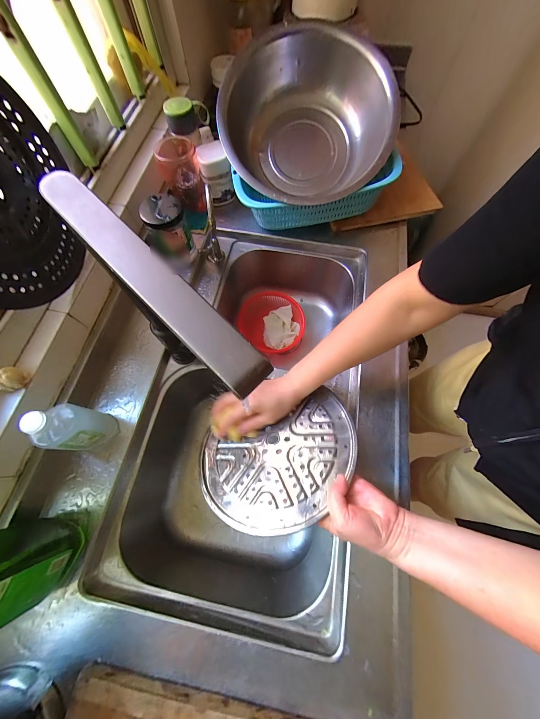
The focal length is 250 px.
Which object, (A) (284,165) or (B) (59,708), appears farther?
(A) (284,165)

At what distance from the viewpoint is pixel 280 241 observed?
0.614 m

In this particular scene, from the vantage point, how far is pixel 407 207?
601 millimetres

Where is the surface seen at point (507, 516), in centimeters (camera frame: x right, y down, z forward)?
(37.2, 24.6, 39.6)

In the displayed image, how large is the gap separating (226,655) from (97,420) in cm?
37.8

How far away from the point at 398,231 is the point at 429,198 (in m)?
0.100

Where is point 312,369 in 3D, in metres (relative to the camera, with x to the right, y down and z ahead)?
(0.067, 0.016, 0.396)

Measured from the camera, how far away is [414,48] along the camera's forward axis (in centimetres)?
81.8

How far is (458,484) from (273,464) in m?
0.386

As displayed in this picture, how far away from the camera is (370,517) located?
0.298m

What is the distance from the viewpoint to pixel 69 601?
36.2 centimetres

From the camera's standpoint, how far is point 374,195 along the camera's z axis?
541 millimetres

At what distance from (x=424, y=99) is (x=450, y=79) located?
116 millimetres

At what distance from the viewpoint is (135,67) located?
0.511m

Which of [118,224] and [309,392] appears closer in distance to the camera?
[118,224]

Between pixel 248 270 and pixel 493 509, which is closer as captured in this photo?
pixel 493 509

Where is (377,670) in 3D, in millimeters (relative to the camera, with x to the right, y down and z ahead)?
(142, 412, 335)

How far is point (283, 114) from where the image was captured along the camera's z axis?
592 millimetres

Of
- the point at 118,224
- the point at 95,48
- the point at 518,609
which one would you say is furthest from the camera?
the point at 95,48

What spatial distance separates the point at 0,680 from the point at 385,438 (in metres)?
0.619

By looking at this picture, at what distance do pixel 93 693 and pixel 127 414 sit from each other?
34.4cm

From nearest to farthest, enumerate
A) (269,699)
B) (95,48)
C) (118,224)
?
(118,224)
(269,699)
(95,48)

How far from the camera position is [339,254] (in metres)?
0.607
